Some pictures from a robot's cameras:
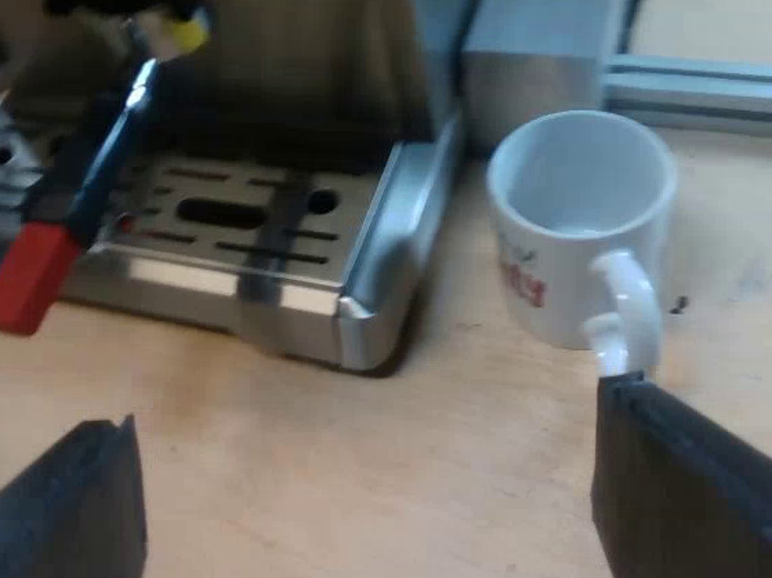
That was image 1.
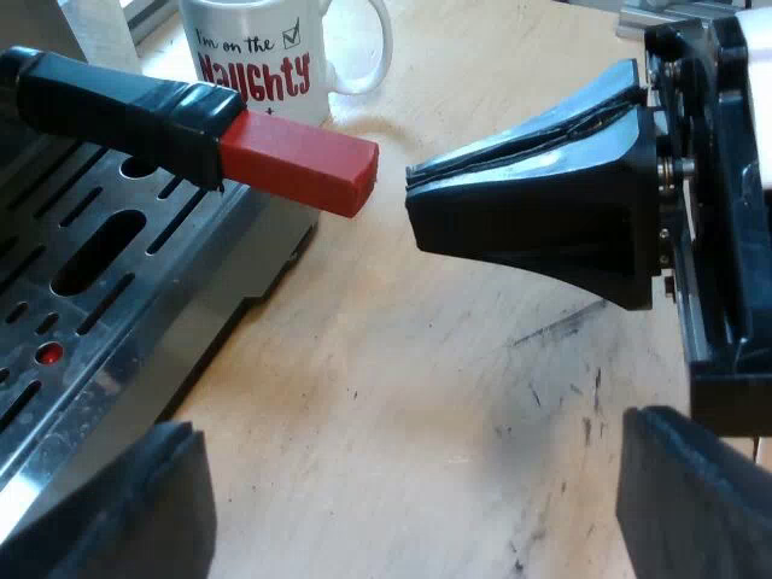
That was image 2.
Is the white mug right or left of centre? left
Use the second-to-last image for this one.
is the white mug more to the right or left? right
